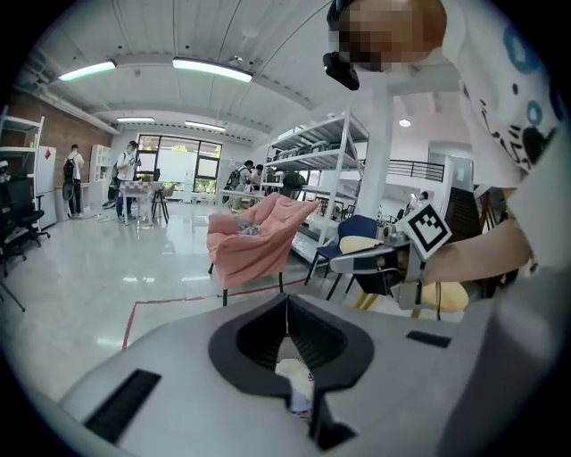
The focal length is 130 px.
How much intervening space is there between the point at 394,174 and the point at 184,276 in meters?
8.399

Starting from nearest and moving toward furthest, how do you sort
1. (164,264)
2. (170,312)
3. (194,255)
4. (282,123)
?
(170,312)
(164,264)
(194,255)
(282,123)

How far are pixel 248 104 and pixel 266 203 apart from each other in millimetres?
3108

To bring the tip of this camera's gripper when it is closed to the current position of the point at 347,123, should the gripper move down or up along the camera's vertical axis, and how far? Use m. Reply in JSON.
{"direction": "up", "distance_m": 1.133}

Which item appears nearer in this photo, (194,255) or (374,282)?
(374,282)

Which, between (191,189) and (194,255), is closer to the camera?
(194,255)

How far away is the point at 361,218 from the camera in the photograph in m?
1.339

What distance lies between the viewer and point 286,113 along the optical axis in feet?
9.269

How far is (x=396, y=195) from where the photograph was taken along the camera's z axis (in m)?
5.832

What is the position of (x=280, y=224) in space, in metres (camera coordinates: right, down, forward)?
(-0.021, -0.013, 1.148)

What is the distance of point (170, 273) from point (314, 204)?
1462mm

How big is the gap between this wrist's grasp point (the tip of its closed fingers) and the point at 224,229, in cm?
108.7

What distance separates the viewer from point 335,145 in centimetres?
145.9

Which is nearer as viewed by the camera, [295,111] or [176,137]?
[295,111]

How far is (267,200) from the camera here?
1.298 m

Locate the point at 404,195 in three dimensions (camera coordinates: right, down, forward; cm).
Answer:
(624.9, -159.4, 545.0)

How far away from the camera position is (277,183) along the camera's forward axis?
2.351 metres

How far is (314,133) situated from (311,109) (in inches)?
47.92

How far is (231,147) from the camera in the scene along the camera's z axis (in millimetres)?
4528

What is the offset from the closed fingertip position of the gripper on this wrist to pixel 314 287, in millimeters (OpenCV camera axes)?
(321, 595, 1206)

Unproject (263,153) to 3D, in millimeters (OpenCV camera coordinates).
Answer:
(-725, -2738, 4666)

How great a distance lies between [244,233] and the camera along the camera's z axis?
3.534 ft

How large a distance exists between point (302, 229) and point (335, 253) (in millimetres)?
1540

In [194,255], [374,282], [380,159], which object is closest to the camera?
[374,282]

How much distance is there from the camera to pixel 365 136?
1408 mm

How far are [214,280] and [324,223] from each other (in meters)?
1.263

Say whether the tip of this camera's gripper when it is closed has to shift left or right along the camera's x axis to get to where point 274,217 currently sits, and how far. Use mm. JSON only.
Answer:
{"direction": "left", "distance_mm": 87}
